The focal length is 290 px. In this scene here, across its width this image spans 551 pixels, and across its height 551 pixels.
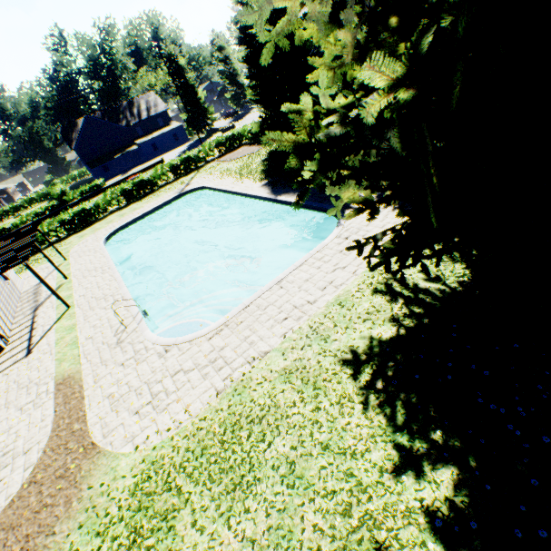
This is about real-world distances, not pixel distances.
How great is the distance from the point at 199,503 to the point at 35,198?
80.2 meters

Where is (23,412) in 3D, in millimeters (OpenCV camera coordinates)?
(-8617, 4675, 9943)

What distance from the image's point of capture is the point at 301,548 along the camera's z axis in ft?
15.8

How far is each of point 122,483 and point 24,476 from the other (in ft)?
11.3

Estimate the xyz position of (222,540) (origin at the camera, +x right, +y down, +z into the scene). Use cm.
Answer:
(-94, 474, 527)

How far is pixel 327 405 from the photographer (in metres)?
6.61

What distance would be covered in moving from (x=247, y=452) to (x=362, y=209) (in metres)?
5.59

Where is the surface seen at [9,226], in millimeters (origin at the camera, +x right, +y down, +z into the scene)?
(-36268, -6712, 39240)

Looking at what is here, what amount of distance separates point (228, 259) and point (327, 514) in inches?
600

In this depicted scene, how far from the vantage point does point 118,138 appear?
5945 cm

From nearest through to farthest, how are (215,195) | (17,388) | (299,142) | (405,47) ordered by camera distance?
(299,142), (405,47), (17,388), (215,195)

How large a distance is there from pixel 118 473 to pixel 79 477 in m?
1.17

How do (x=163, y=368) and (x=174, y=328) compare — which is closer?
(x=163, y=368)

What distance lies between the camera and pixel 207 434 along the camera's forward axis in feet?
22.9

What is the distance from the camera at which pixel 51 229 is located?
1117 inches

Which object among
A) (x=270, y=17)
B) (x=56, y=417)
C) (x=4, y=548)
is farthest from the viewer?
(x=270, y=17)

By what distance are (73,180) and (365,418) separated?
314 feet

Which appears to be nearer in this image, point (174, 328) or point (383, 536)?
point (383, 536)

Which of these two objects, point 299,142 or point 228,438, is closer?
point 299,142

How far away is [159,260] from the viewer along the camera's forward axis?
2368cm

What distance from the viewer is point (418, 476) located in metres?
5.10

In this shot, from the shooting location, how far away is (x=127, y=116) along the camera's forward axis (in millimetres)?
60242

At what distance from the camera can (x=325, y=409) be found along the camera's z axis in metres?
6.53
